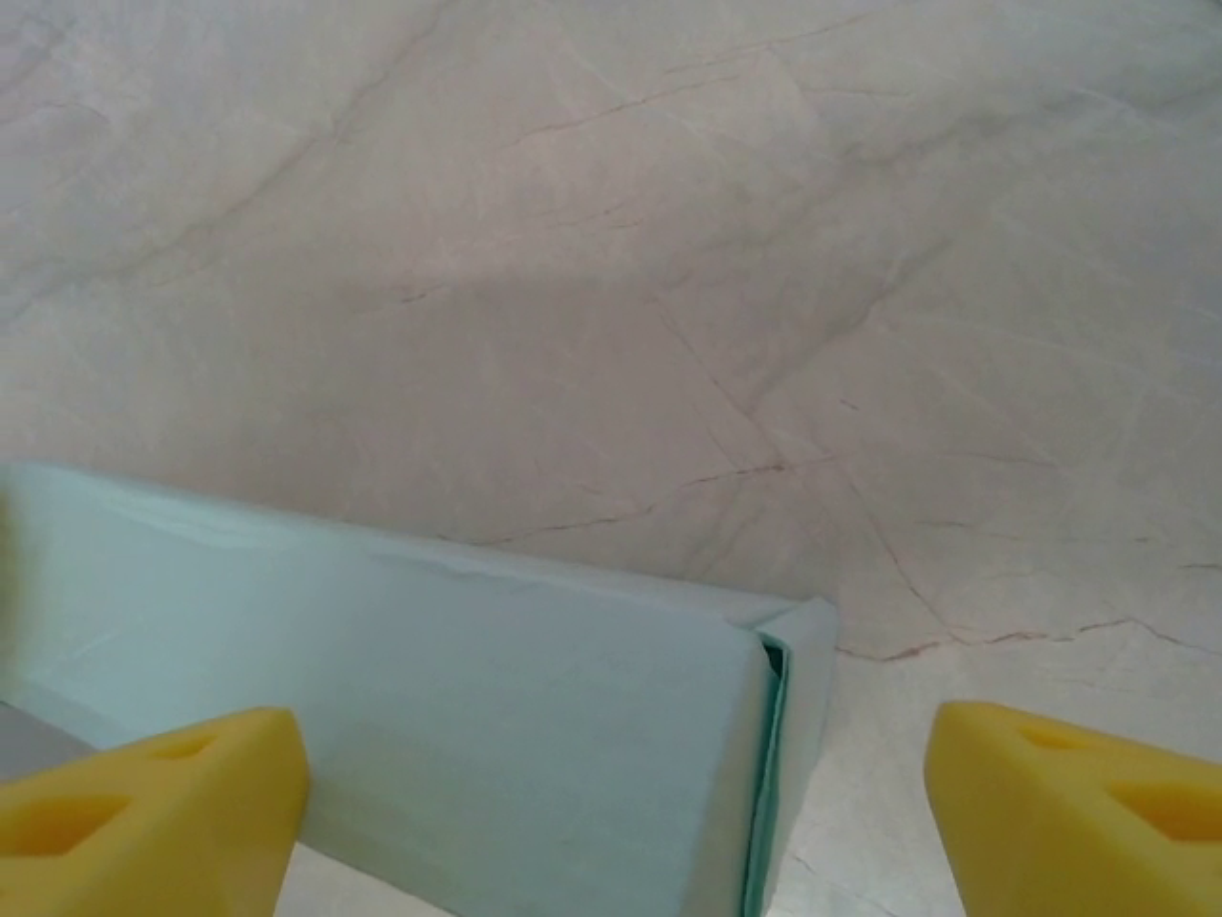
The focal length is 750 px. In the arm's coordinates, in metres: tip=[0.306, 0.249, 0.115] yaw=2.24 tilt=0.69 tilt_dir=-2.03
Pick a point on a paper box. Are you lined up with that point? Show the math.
Paper box: pixel (440, 688)
Spot straight below the gripper: (614, 744)
Error right in the picture ≈ -0.025 m
Error up in the picture ≈ 0.006 m
Picture right, in the arm's axes = (cos(yaw), sin(yaw)) = (cos(2.24), sin(2.24)) = (-0.620, 0.784)
Picture up, in the arm's axes = (-sin(yaw), cos(yaw)) = (-0.784, -0.620)
Move = error right × picture right + error up × picture up = -0.025 × (-0.620, 0.784) + 0.006 × (-0.784, -0.620) = (0.011, -0.023) m
New position = tip + move = (0.306, 0.249) + (0.011, -0.023) = (0.317, 0.226) m
Length of the move = √(0.011² + (-0.023)²) = 0.025 m
Lined up (within 0.02 m)? 0.025 ≥ 0.02, so no
